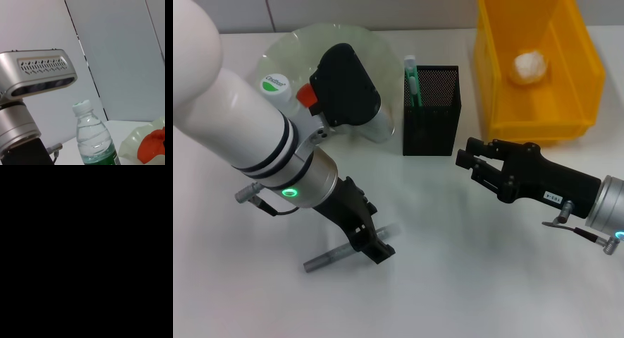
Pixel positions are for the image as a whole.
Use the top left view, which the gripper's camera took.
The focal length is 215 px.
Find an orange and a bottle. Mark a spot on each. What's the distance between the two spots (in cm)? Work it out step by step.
Orange: at (153, 145), depth ≈ 39.4 cm
Bottle: at (96, 142), depth ≈ 34.8 cm
Gap across the image ≈ 10.1 cm
Depth gap = 39.4 - 34.8 = 4.6 cm
Distance = √(gap across the image² + depth gap²) = √(10.1² + 4.6²) = 11.1 cm
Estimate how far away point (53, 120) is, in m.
0.825
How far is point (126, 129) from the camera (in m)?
0.728
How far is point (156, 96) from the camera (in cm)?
65.6
